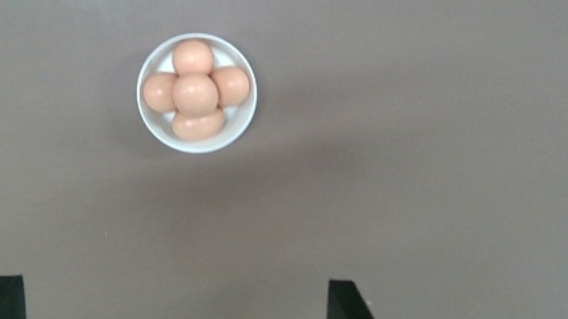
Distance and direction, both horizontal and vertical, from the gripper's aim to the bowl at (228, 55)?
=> 3 cm to the right and 7 cm up
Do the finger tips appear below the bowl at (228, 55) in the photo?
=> yes
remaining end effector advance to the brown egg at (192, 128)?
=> 36 cm
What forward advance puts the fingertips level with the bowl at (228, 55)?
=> 37 cm
